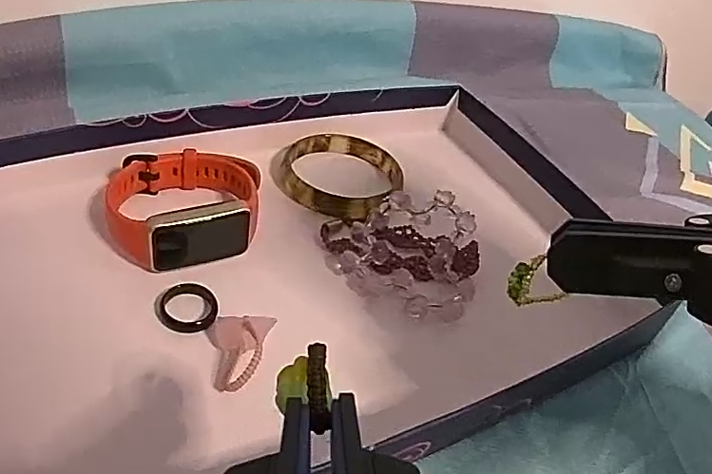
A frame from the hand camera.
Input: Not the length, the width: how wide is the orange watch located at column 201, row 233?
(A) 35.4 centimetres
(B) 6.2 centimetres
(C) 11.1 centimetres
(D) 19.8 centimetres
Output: B
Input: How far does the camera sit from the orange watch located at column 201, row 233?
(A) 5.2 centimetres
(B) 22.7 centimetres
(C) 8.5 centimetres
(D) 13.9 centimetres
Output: B
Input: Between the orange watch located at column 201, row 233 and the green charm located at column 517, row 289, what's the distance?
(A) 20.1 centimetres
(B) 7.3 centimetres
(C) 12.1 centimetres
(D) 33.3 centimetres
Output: C
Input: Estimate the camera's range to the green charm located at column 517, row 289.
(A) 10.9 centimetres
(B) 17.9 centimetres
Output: B
